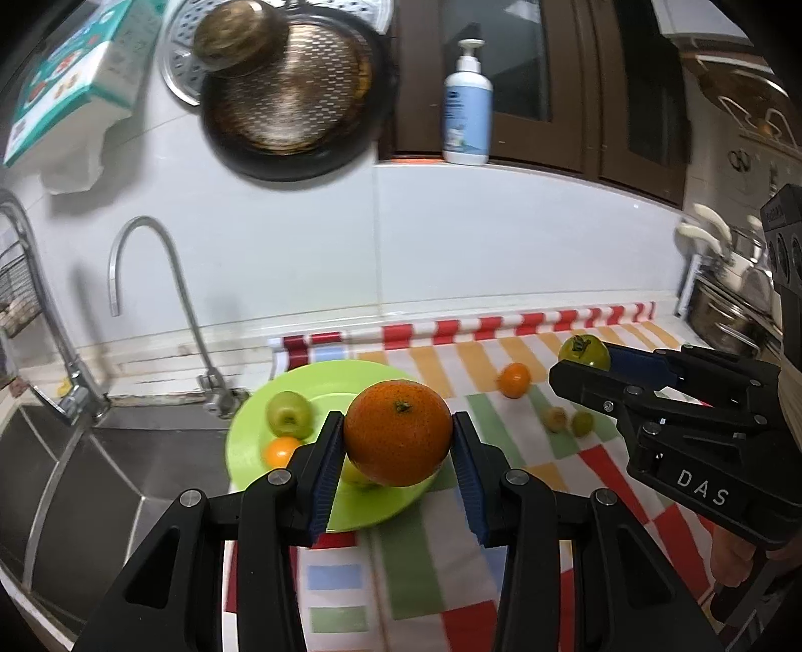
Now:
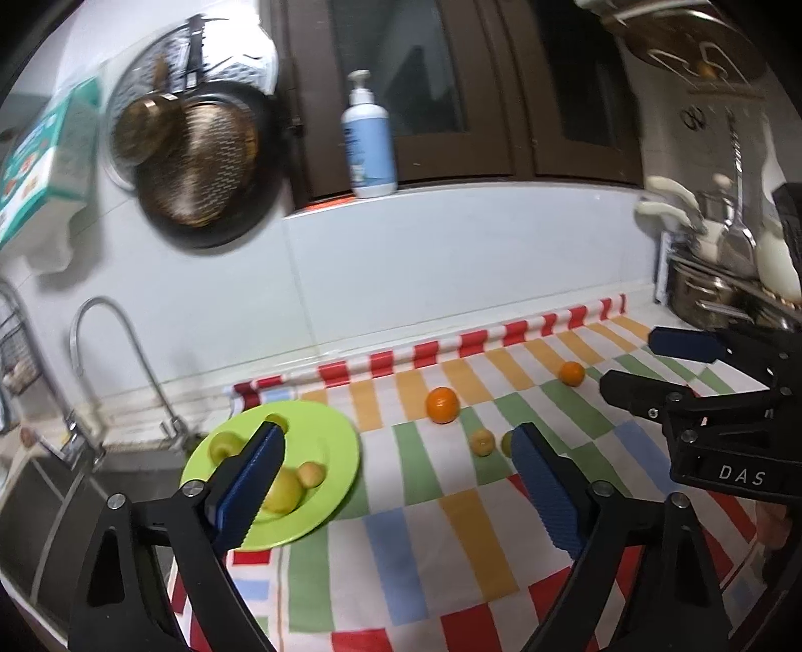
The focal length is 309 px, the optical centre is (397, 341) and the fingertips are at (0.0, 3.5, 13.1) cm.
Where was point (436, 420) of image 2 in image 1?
[507, 394]
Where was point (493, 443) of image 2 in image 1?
[565, 421]
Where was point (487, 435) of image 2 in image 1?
[561, 412]
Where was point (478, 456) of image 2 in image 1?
[551, 432]
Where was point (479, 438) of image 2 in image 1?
[555, 414]
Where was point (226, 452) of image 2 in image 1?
[292, 416]
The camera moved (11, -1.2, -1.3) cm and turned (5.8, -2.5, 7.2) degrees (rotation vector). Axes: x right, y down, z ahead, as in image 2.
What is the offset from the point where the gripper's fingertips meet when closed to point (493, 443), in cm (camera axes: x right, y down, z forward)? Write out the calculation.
Same point in image 1: (565, 421)
Lens distortion: too large to triangulate
Depth by eye ~ 28.6 cm
Right of the camera ~ 9.6 cm
Down from the camera ~ 10.2 cm
Offset = (right, down, depth) - fingertips = (9.6, 10.2, 28.6) - (0.0, 3.5, 13.1) = (9.6, 6.7, 15.5) cm
If I closed now, would that point be between the fingertips? no
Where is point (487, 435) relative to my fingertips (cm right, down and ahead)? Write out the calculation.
Same point in image 1: (561, 412)
Lens distortion: too large to triangulate
Depth by eye ~ 28.8 cm
Right of the camera ~ 8.9 cm
Down from the camera ~ 9.3 cm
Offset = (right, down, depth) - fingertips = (8.9, 9.3, 28.8) - (0.0, 3.5, 13.1) = (8.9, 5.8, 15.7) cm
If I closed now, would that point be between the fingertips? no
